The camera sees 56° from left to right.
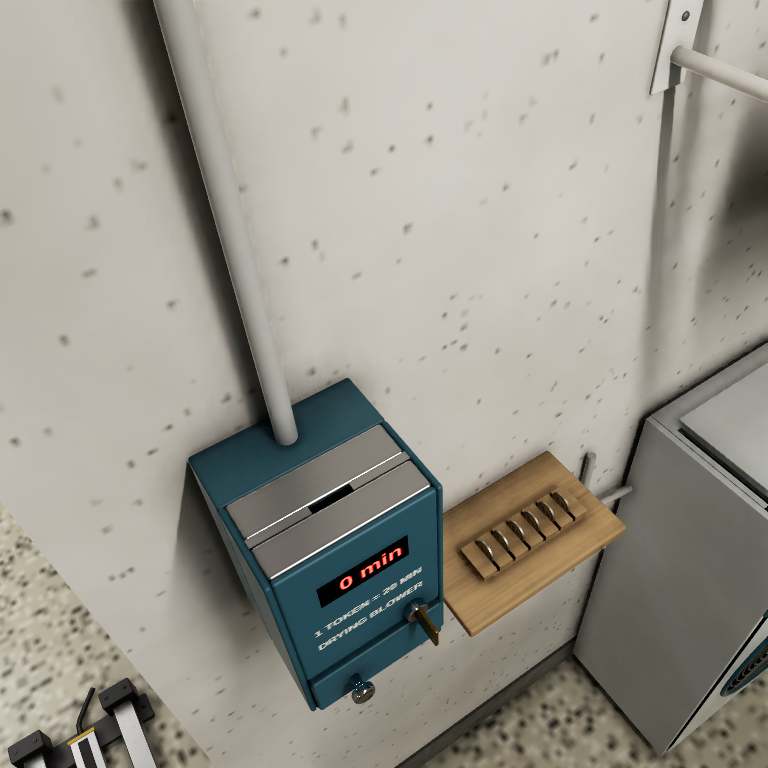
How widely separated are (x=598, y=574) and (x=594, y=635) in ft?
0.69

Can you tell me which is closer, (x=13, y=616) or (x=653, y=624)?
(x=653, y=624)

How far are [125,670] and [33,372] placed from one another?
148.0 centimetres

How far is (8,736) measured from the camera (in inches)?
63.74

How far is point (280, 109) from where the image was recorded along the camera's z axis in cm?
43.5

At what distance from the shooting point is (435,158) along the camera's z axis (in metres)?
0.53

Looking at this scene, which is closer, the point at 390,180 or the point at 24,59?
the point at 24,59

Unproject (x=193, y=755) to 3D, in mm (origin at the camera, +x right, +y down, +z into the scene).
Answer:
(-413, 806, 1567)

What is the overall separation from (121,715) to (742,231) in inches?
60.83

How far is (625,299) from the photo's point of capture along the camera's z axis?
80.6 centimetres

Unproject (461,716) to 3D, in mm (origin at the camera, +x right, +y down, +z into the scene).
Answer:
(159, 683, 1483)

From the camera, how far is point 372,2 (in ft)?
1.40

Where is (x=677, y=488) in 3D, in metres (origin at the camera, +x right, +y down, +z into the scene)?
(0.420, 0.149, 1.033)

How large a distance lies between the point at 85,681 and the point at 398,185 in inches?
63.22

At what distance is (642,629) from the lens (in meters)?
1.30

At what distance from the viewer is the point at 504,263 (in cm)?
64.6

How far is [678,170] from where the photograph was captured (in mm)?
709

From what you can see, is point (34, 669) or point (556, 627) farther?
point (34, 669)

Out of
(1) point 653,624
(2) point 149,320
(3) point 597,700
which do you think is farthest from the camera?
(3) point 597,700

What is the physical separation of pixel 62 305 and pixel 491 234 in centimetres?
34.5

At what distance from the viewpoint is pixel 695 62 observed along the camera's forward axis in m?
0.58

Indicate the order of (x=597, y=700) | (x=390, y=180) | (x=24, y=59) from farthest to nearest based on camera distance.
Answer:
(x=597, y=700)
(x=390, y=180)
(x=24, y=59)

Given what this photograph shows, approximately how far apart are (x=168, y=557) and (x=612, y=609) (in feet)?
3.28
